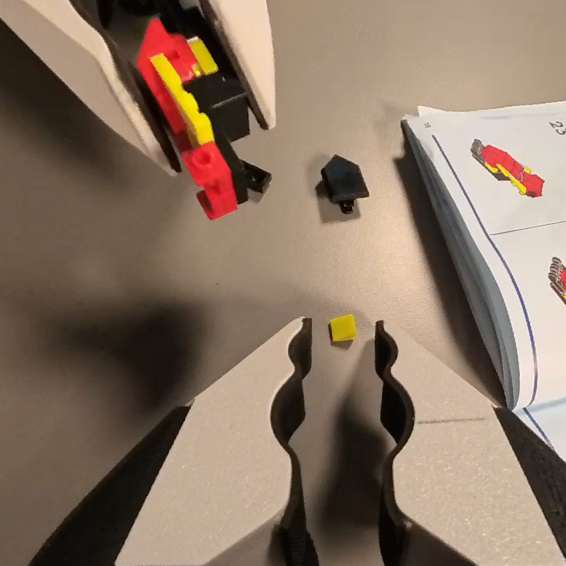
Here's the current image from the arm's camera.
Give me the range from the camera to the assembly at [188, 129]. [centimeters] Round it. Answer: 11 cm.
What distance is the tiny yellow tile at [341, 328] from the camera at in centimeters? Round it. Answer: 15 cm.
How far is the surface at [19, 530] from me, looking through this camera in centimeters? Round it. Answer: 13 cm.
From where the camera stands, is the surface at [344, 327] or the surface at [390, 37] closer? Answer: The surface at [344, 327].
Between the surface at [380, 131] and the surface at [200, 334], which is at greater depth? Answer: The surface at [380, 131].
